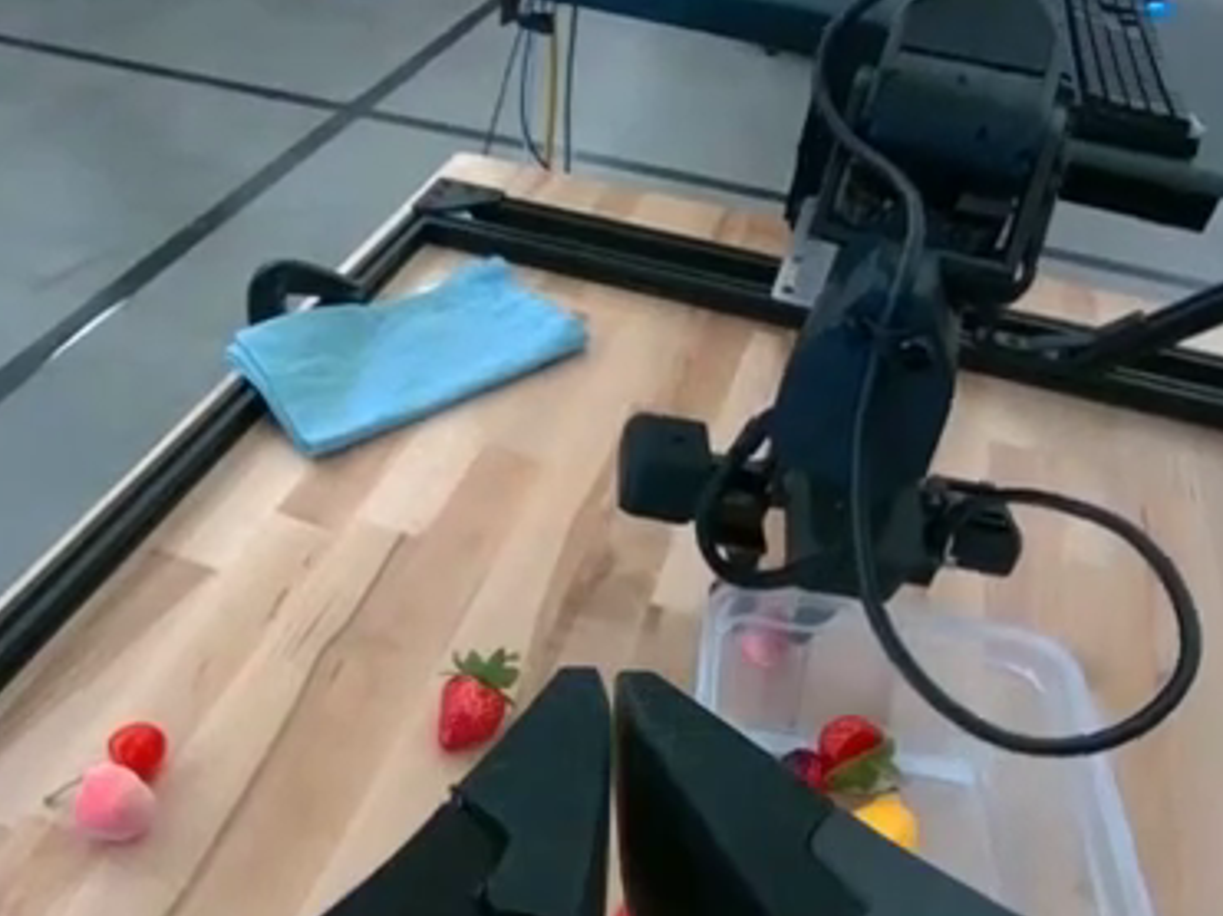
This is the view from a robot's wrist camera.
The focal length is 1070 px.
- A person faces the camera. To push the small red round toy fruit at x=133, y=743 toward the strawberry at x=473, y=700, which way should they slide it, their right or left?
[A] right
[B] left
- [B] left
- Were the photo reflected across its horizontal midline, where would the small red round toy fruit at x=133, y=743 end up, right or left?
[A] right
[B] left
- [B] left
